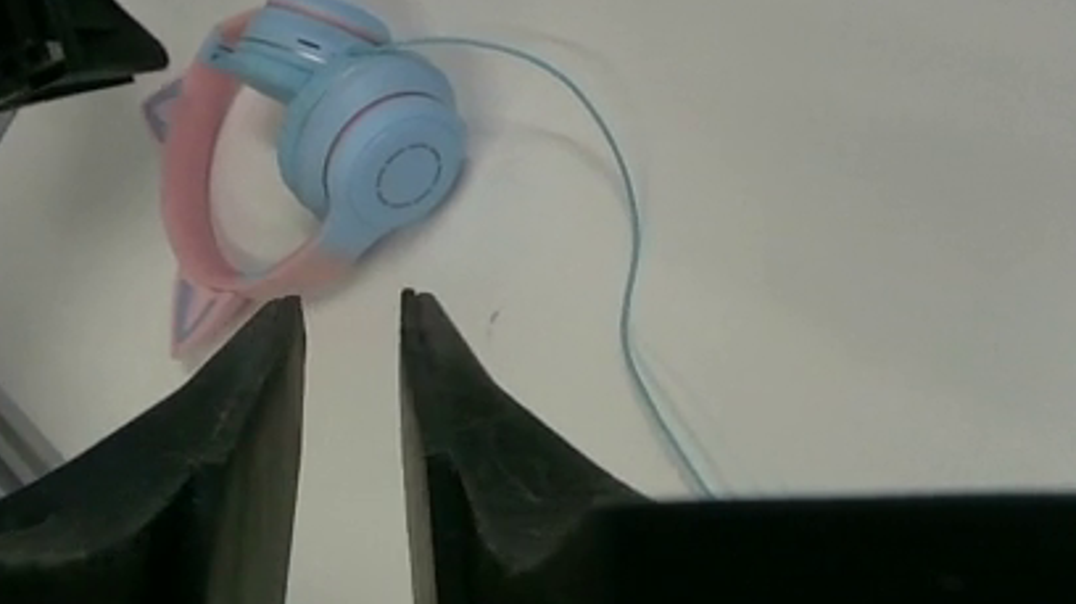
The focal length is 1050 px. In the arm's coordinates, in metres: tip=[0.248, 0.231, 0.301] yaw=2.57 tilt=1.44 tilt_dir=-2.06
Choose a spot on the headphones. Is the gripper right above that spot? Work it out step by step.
Headphones: pixel (373, 127)
Spot straight below the gripper: (826, 593)
Gap right in the image ~ -0.130 m
Gap up in the image ~ 0.191 m
Image right, in the arm's axes = (cos(yaw), sin(yaw)) = (cos(2.57), sin(2.57)) = (-0.841, 0.541)
Image up, in the arm's axes = (-sin(yaw), cos(yaw)) = (-0.541, -0.841)
Move = gap right * image right + gap up * image up = -0.130 * (-0.841, 0.541) + 0.191 * (-0.541, -0.841) = (0.006, -0.231) m
New position = tip + move = (0.248, 0.231) + (0.006, -0.231) = (0.254, 0.000) m
Distance to move = sqrt(0.006**2 + (-0.231)**2) = 0.231 m
Lined up (within 0.02 m)? 0.231 >= 0.02, so no
